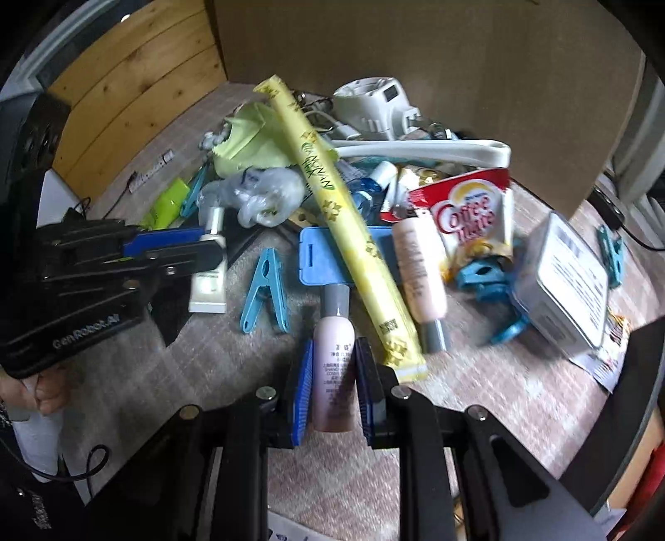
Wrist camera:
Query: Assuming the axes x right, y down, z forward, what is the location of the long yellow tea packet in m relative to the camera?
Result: (0.002, -0.033, 0.138)
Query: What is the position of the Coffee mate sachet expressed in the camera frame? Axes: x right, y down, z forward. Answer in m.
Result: (0.078, -0.035, 0.130)
